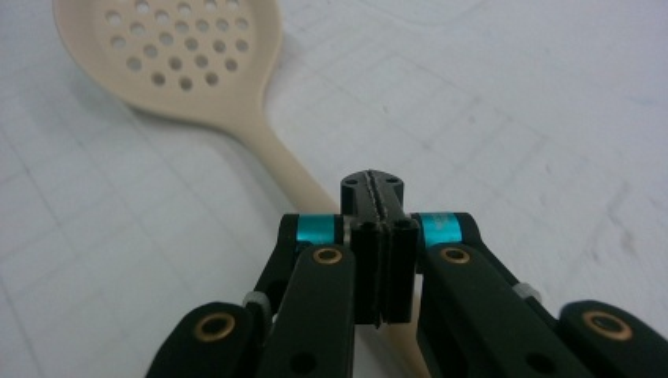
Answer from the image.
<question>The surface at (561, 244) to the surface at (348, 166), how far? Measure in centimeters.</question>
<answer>~9.2 centimeters</answer>
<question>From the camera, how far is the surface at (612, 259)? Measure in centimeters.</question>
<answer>~13.1 centimeters</answer>
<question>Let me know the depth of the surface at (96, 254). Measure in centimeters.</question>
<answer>~13.0 centimeters</answer>
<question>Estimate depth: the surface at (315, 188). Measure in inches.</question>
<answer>~5.9 inches</answer>
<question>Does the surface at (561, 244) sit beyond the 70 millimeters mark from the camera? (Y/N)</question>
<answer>Y</answer>
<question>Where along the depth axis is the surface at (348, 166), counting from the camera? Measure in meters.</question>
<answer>~0.156 meters</answer>
